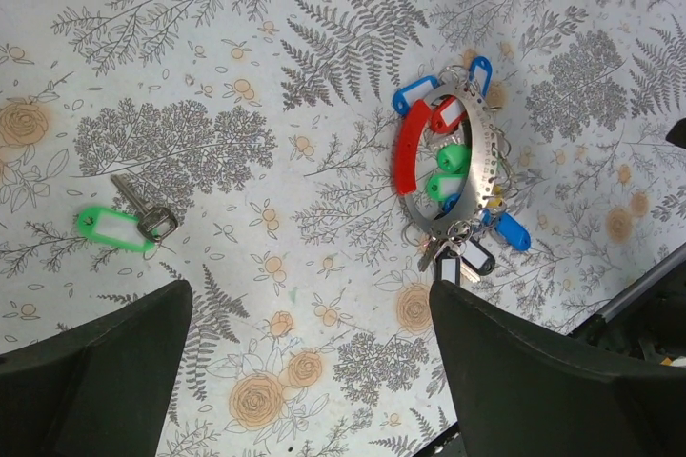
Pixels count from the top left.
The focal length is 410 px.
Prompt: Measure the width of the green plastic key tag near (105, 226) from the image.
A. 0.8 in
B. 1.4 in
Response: A. 0.8 in

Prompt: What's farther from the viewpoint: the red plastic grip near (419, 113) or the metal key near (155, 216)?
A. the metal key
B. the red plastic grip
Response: B. the red plastic grip

